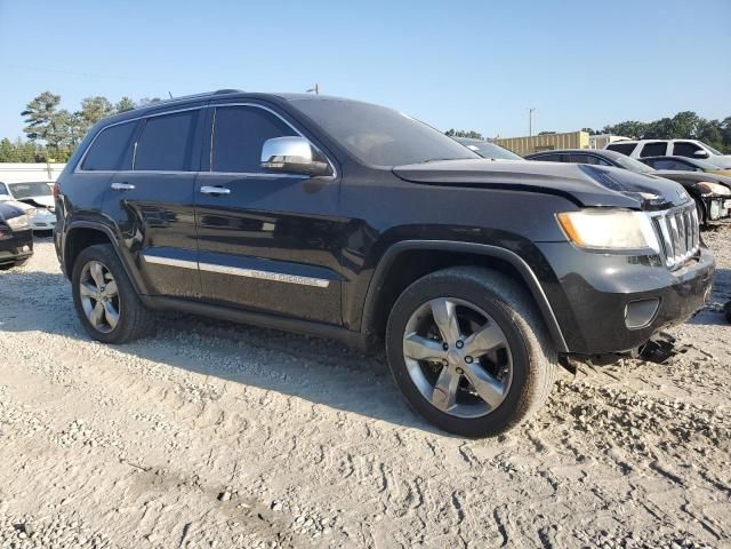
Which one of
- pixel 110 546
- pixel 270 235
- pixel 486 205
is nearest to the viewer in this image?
pixel 110 546

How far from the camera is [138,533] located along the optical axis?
2303mm

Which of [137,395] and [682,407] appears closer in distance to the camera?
[682,407]

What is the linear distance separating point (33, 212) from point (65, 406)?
8684 mm

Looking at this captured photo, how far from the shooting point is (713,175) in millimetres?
9688

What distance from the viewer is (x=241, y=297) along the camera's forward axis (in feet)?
12.3

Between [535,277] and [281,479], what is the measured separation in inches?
57.9

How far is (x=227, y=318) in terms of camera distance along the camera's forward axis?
12.8ft

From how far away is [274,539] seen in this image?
7.34 ft

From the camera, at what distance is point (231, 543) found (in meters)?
2.21

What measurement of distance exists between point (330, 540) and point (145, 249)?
280cm

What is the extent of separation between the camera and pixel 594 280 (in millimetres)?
2564

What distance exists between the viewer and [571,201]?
8.57 ft

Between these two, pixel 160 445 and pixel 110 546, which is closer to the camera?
pixel 110 546

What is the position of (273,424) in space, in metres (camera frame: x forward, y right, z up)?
(3.18, -0.50, -0.82)

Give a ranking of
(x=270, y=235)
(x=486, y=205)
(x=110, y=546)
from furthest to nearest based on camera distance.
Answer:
(x=270, y=235) > (x=486, y=205) > (x=110, y=546)

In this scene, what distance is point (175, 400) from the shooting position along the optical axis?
11.7 feet

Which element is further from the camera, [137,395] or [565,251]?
[137,395]

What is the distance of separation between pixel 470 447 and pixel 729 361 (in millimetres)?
2061

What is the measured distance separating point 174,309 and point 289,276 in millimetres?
1349

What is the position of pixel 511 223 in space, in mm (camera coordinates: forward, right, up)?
(2676, 668, 233)

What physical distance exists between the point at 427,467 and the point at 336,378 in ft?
3.99

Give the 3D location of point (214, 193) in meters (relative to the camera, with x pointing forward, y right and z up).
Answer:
(3.78, -0.98, 0.52)
